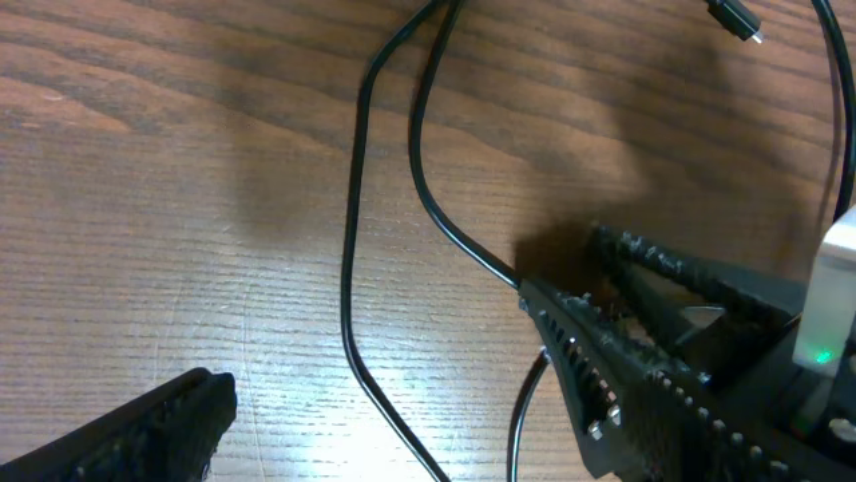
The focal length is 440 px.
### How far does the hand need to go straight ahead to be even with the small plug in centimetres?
Approximately 14.9 cm

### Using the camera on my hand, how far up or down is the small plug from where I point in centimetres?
Up: 7.6 cm

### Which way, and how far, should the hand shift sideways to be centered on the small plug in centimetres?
Right: 14.4 cm

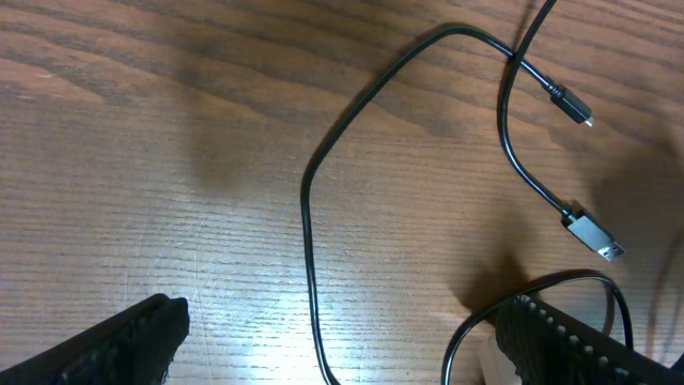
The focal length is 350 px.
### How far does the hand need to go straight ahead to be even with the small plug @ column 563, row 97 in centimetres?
Approximately 13.5 cm

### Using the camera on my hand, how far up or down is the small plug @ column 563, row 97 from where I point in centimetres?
Up: 3.4 cm

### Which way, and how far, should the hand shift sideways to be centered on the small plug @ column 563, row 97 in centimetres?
Right: 12.9 cm

